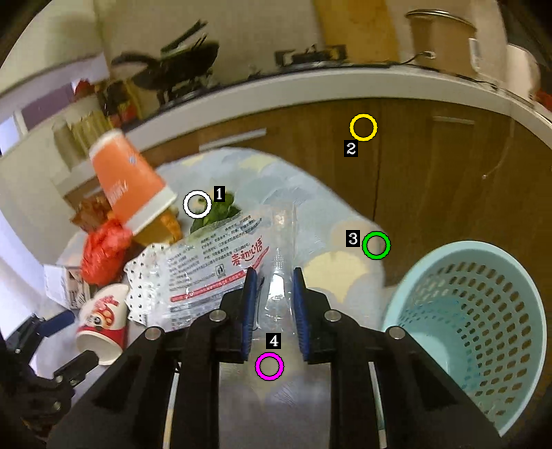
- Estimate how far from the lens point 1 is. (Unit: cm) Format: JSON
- {"estimate_cm": 27.2}
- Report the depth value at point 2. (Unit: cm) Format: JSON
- {"estimate_cm": 36.4}
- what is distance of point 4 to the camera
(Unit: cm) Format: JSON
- {"estimate_cm": 12.4}
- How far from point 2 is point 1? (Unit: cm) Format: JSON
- {"estimate_cm": 33.7}
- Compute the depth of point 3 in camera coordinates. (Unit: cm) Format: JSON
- {"estimate_cm": 19.1}
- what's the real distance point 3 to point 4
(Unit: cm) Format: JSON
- {"estimate_cm": 14.6}
